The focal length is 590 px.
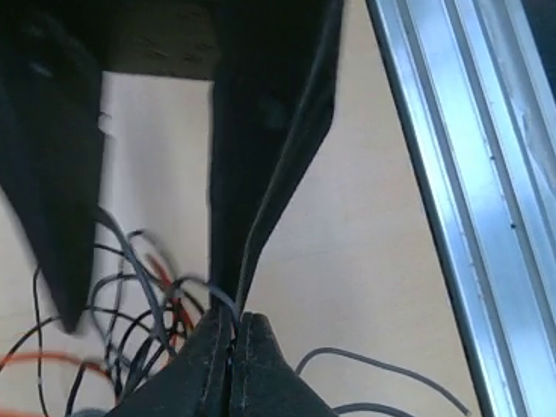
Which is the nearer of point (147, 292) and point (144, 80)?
point (147, 292)

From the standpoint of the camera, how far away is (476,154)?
339 millimetres

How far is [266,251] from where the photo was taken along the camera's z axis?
1.018 feet

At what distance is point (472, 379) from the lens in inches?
12.04

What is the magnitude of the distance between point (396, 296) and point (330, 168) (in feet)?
0.255

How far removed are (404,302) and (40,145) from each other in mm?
229

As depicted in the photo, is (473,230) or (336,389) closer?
(336,389)

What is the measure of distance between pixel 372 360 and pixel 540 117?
17.4cm

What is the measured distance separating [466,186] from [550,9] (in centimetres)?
13.1

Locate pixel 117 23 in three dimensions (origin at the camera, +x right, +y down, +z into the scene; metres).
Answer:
(-0.031, -0.036, 0.116)

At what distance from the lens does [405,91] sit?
1.132 ft

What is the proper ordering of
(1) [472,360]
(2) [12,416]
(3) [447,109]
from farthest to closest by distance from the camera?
(3) [447,109], (1) [472,360], (2) [12,416]

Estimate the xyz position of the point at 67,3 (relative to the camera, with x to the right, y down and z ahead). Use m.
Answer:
(-0.039, -0.038, 0.111)

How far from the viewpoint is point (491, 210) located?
33.0 cm

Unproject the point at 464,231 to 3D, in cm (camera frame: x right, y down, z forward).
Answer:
(10.2, 1.3, 32.5)

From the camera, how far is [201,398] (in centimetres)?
8.7

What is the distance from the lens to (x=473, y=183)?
0.334m

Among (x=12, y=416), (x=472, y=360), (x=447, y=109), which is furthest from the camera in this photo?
(x=447, y=109)

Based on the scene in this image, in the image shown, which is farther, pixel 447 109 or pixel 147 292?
pixel 447 109

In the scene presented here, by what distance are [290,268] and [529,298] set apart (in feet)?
0.428

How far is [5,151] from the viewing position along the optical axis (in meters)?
0.120

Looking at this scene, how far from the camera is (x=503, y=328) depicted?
0.312 m

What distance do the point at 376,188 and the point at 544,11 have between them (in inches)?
6.28
